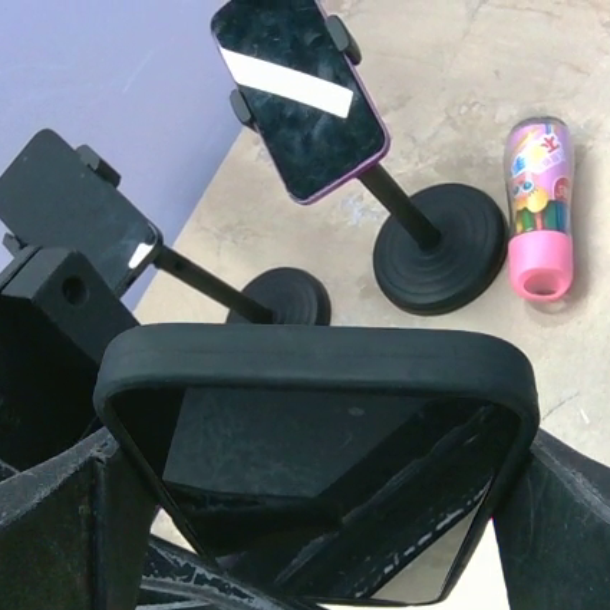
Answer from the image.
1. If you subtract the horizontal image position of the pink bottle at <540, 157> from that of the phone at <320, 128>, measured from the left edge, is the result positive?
no
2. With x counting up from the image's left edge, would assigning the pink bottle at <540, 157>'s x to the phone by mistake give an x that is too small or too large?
too large
